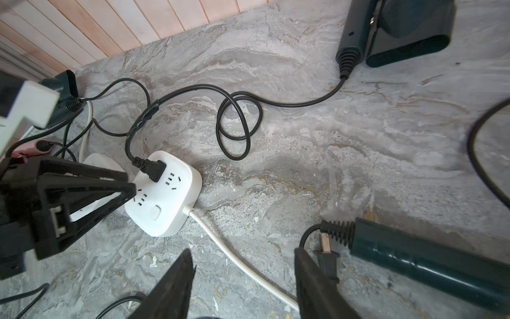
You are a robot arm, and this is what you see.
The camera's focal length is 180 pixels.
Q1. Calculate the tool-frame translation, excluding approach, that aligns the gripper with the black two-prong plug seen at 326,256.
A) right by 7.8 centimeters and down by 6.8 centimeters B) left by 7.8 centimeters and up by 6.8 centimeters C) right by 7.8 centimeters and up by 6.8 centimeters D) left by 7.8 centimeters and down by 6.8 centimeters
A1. A) right by 7.8 centimeters and down by 6.8 centimeters

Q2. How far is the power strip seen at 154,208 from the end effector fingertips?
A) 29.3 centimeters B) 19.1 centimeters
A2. B) 19.1 centimeters

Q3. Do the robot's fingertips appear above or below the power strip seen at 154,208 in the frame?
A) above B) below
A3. B) below

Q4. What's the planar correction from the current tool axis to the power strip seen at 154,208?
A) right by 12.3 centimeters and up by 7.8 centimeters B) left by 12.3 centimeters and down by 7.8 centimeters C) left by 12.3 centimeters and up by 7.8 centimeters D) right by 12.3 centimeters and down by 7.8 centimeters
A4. B) left by 12.3 centimeters and down by 7.8 centimeters

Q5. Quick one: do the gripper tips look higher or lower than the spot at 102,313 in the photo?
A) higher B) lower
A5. A) higher

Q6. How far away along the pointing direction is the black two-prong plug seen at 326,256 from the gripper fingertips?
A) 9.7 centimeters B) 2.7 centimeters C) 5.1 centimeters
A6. C) 5.1 centimeters

